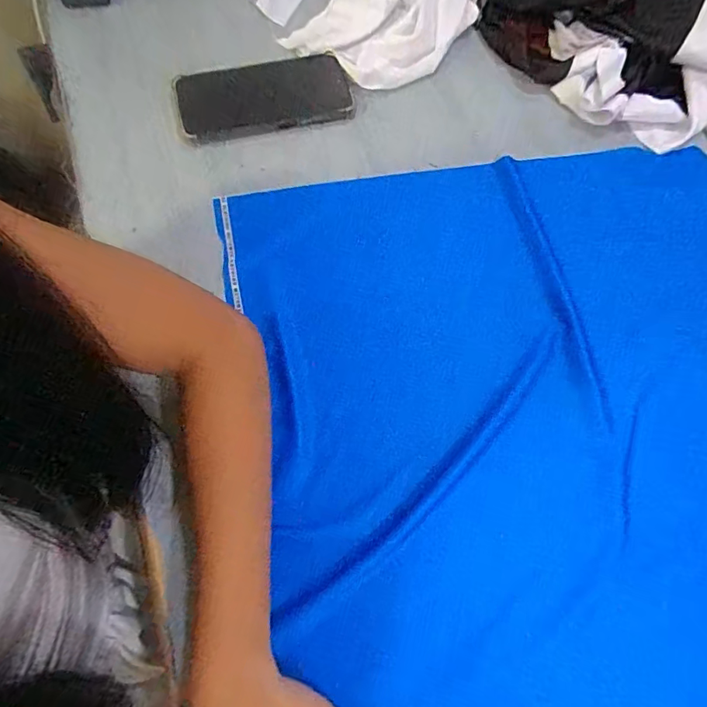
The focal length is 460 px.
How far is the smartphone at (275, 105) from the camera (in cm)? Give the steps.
Edge pixels: (178, 112), (349, 83)
True span across the line of sight: about 17.6 cm
Apparent span = sqrt((349 - 178)^2 + (112 - 83)^2) = 173 px
Distance from the camera = focal length * true span / apparent span = 460 * 17.6 / 173 = 46.8 cm
